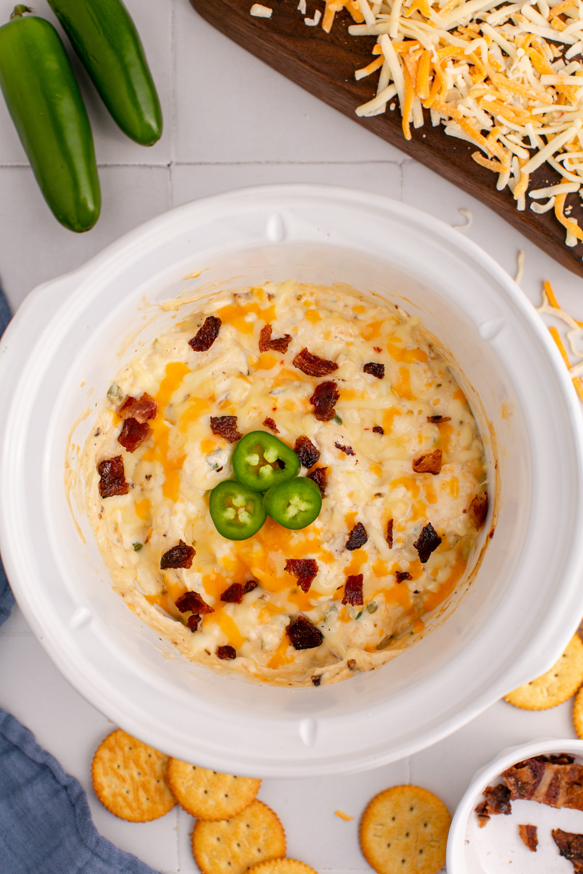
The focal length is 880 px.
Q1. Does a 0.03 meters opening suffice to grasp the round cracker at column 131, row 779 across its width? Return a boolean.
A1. False

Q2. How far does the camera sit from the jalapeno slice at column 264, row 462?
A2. 0.372 meters.

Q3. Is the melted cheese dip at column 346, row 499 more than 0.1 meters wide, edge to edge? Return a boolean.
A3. True

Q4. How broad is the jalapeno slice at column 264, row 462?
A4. 0.028 meters.

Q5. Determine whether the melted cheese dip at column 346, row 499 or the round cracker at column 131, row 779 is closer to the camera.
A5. The melted cheese dip.

